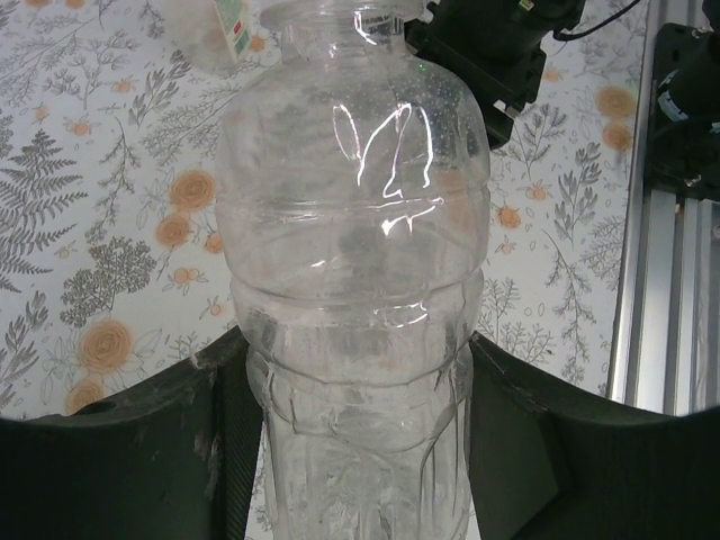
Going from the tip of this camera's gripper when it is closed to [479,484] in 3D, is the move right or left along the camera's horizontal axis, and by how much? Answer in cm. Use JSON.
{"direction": "right", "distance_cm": 2.9}

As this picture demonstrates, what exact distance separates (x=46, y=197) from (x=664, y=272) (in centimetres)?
53.5

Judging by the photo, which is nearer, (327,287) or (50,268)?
(327,287)

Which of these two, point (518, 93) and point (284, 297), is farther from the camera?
point (518, 93)

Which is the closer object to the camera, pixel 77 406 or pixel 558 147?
pixel 77 406

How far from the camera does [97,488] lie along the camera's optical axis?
0.059 m

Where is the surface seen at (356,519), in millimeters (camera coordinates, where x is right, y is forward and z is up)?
(0, 104, -59)

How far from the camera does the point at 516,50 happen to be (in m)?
0.262

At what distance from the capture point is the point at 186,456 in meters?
0.082

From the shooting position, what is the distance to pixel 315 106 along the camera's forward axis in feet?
0.280

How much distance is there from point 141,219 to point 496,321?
0.309 meters

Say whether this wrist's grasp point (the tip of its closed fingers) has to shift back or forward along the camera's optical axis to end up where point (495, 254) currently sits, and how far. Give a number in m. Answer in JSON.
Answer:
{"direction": "forward", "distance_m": 0.221}

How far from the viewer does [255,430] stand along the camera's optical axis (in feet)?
0.425

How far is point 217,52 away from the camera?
41.2cm

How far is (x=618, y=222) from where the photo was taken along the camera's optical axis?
1.256 feet

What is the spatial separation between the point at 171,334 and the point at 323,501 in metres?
0.276

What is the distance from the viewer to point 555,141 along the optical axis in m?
0.411

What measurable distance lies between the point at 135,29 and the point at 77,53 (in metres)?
0.062

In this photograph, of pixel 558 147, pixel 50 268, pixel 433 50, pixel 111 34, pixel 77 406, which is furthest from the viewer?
pixel 111 34

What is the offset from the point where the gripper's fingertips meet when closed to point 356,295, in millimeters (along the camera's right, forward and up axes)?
(-1, -62, 14)

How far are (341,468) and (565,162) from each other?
388mm

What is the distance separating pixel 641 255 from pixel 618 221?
36 mm

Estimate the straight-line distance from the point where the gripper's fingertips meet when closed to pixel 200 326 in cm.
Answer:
23.3

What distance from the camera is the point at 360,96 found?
8.4 cm

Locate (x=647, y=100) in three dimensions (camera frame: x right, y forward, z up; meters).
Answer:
(0.288, 0.430, 0.168)

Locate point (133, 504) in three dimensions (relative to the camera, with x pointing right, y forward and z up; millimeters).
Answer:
(-34, 66, -36)

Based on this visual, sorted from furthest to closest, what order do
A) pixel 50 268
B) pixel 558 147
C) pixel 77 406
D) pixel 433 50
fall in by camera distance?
pixel 558 147 > pixel 50 268 > pixel 77 406 > pixel 433 50
